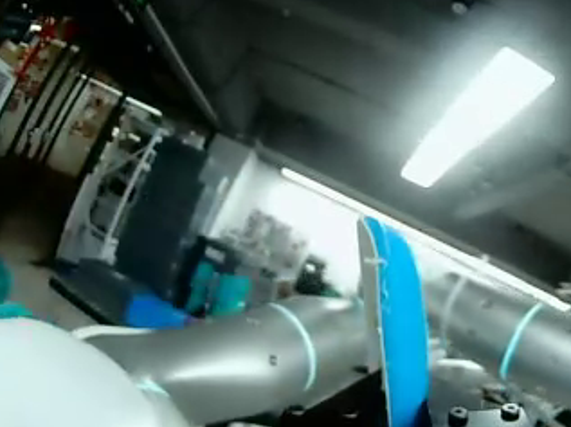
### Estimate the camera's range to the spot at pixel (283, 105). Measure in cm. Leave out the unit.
481

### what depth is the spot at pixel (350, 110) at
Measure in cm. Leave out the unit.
398

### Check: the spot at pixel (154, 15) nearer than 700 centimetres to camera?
yep

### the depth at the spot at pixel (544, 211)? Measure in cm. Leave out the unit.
339

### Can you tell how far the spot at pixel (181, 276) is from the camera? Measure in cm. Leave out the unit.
189

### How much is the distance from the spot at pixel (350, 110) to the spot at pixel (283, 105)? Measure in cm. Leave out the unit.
114

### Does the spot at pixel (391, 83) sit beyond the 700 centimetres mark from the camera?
nope

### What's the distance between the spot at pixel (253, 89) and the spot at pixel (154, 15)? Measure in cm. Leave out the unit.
190

